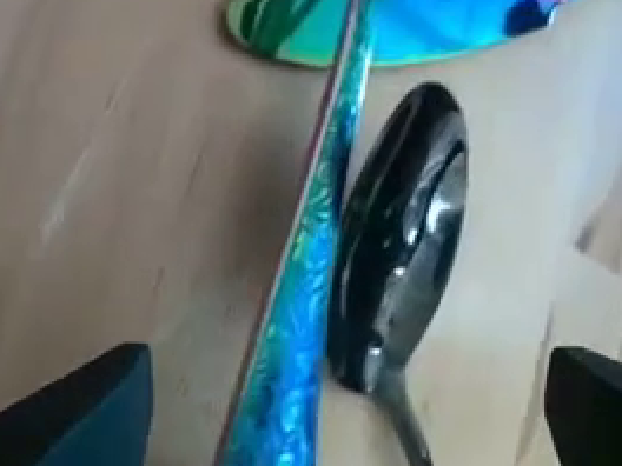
Input: What's the distance to the iridescent handle at pixel (x=309, y=323) from the camera position in meters?
Output: 0.13
Input: What depth does the camera see the point at (x=585, y=445) at in meters?
Output: 0.09
Input: Not the pixel distance, the real one: how far is the iridescent handle at pixel (x=309, y=323) from the dark spoon at pixel (x=401, y=250) in meters?
Output: 0.04
